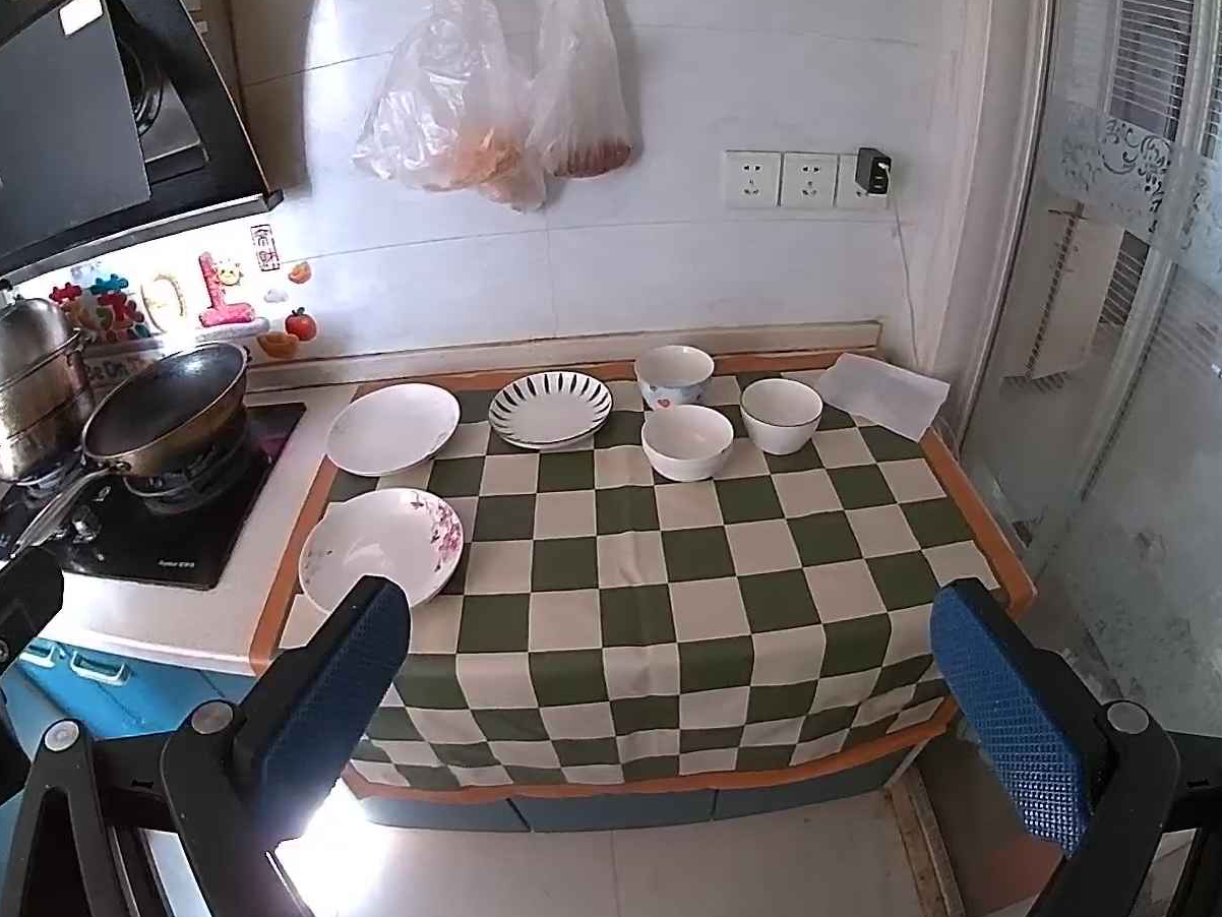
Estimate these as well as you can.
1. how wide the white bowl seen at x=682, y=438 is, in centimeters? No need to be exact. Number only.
12
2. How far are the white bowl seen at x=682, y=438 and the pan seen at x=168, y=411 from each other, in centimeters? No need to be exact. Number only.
83
